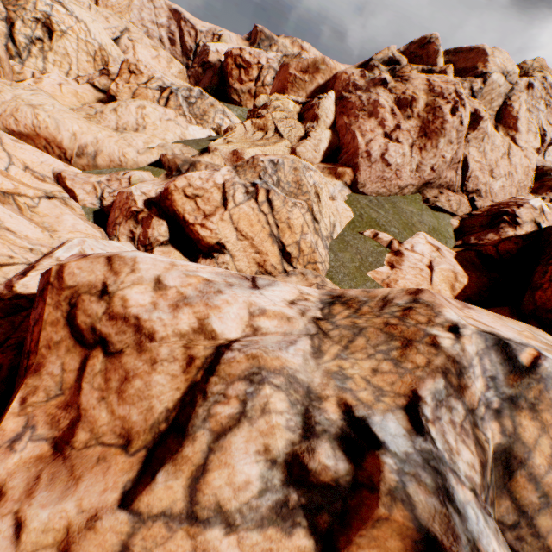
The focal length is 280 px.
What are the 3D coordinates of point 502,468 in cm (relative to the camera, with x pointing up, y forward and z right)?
(-238, 341, 280)

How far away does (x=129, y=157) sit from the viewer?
1202 cm

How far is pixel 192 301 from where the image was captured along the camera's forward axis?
413 centimetres

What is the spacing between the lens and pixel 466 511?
255cm

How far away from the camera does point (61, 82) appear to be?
90.9 feet

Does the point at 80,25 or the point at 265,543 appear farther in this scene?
the point at 80,25

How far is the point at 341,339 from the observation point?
410 cm

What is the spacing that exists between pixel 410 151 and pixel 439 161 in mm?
1508

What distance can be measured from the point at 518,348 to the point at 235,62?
260 ft

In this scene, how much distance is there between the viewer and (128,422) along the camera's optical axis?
3.50 m

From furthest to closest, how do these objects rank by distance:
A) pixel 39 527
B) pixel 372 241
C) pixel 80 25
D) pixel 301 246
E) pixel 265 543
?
pixel 80 25 > pixel 372 241 > pixel 301 246 > pixel 39 527 > pixel 265 543

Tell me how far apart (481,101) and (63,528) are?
74.4 feet

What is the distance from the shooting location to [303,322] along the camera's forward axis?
4.30m

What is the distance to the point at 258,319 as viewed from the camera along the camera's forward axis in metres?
4.19

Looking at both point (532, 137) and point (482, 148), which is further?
point (532, 137)

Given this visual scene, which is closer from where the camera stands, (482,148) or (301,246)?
(301,246)

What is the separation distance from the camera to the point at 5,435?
3.54m

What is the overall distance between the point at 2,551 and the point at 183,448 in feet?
6.30

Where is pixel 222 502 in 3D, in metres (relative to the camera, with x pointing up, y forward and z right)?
(-2.24, 2.73, -0.53)

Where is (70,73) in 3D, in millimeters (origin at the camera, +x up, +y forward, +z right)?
(26015, 35500, -26459)

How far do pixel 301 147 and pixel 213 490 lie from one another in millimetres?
14106

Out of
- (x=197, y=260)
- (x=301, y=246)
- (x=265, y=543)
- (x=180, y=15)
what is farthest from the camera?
(x=180, y=15)

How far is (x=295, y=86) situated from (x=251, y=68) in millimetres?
59197
